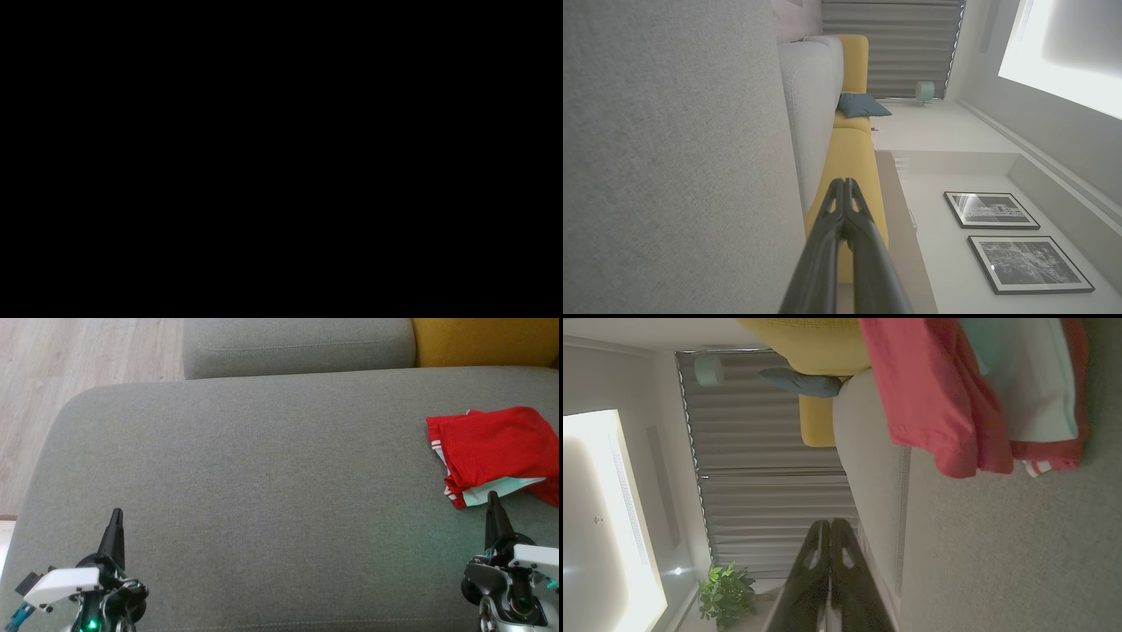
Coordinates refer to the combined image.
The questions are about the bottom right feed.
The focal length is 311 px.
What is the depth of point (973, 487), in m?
0.232
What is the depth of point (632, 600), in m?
3.148
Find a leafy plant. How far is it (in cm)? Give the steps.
Position in the image: (727, 596)
Edge pixels: (701, 617), (748, 576)
Size in pixels = √((748 - 701)² + (617 - 576)²) = 62 px
True size ≈ 74.1 cm
Distance = focal length × true size / size in pixels = 311 × 74.1 / 62 = 371.7 cm
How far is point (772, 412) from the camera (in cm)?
372.7
